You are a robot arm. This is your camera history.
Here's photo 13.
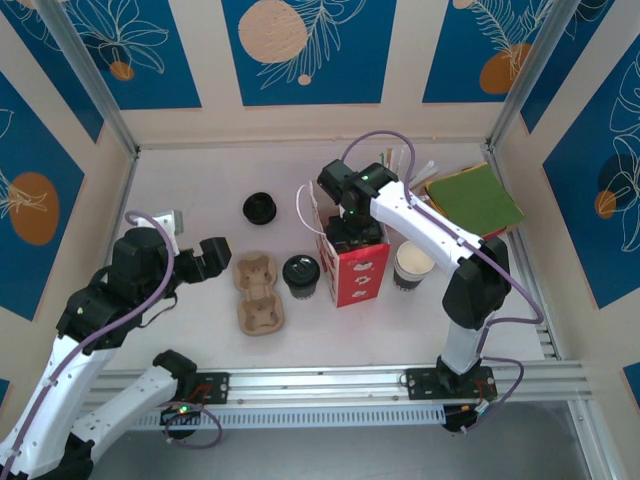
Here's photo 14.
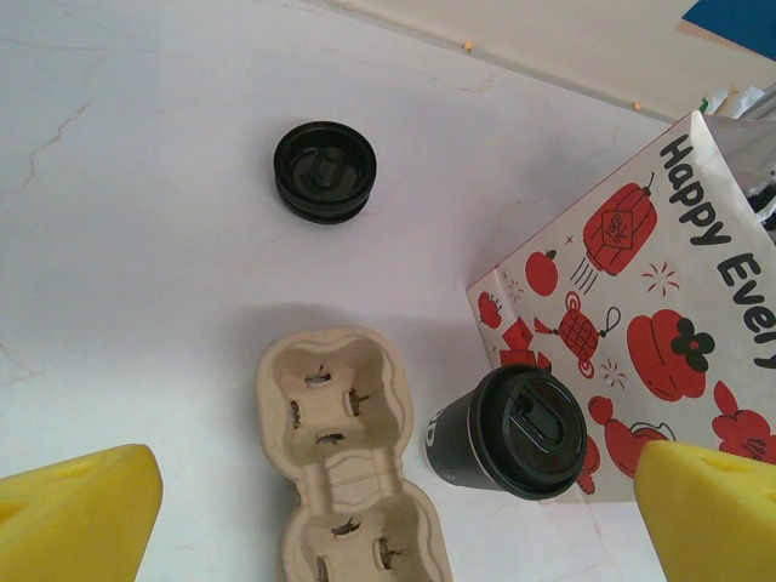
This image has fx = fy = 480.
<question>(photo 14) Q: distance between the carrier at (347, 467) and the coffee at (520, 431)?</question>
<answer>roughly 11.4cm</answer>
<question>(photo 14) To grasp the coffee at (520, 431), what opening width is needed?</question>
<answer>roughly 10.5cm</answer>
